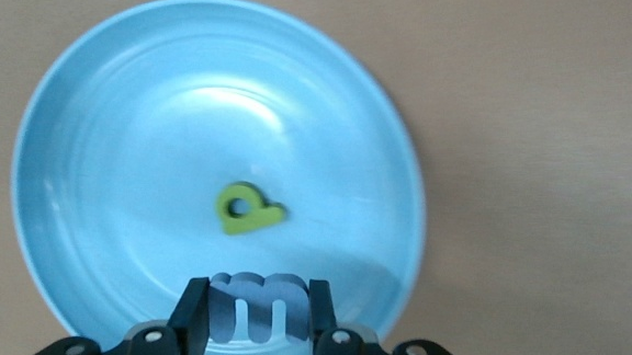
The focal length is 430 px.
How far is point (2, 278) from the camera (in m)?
0.247
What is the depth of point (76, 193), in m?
0.217
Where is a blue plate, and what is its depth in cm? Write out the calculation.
Position in the image: (187, 98)
Opposite edges: (12, 177), (416, 161)
Span in the image = sqrt((416 - 12)^2 + (177 - 161)^2) = 404 px
Actual span ≈ 18.9 cm
Distance from the camera = focal length * actual span / span in the image = 430 * 18.9 / 404 = 20.1 cm
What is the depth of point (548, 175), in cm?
19.2
